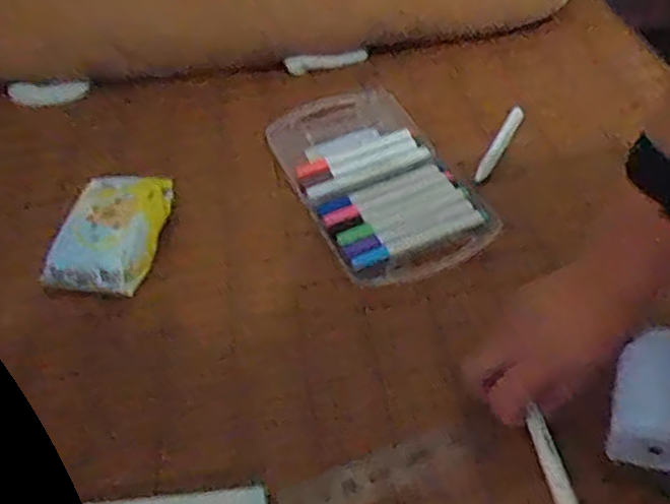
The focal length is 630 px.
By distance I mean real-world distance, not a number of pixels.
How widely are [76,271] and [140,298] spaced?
0.056 metres

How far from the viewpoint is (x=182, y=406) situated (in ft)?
1.515

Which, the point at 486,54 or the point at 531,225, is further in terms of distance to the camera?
the point at 486,54

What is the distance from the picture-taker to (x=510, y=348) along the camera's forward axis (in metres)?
0.424

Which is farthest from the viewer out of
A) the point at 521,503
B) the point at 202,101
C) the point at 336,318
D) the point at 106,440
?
the point at 202,101

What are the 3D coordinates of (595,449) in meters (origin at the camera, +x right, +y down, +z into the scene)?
(0.172, 0.131, 0.417)

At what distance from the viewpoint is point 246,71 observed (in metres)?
0.758

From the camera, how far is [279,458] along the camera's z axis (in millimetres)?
424

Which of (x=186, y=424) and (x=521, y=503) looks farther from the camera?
(x=186, y=424)

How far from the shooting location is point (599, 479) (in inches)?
16.10

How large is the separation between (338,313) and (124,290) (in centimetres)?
18.3

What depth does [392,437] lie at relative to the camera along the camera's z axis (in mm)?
433

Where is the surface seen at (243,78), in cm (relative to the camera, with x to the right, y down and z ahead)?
(-10.8, -20.4, 74.3)

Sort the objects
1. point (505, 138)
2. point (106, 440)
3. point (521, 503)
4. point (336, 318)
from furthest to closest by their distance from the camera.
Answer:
point (505, 138)
point (336, 318)
point (106, 440)
point (521, 503)

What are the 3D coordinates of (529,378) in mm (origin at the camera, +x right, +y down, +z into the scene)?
(126, 82, 410)

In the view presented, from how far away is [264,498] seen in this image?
0.402 meters

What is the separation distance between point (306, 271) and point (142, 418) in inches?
6.83

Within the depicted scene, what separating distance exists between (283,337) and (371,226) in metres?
0.133

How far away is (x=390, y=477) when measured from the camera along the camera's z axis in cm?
41.5

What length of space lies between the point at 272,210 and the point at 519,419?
0.286 meters

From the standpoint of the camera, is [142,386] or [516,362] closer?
[516,362]

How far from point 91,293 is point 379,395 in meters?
0.260

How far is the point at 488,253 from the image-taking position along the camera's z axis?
0.525 m
